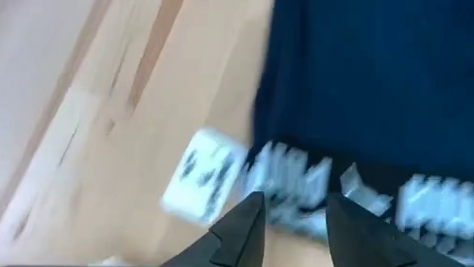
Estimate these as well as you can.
From the camera's view, is it false that the little white tag @ (207, 171) is to the left of the gripper?
no
Was the camera aimed too far right to have the navy cloth @ (402, 62) centred?
no
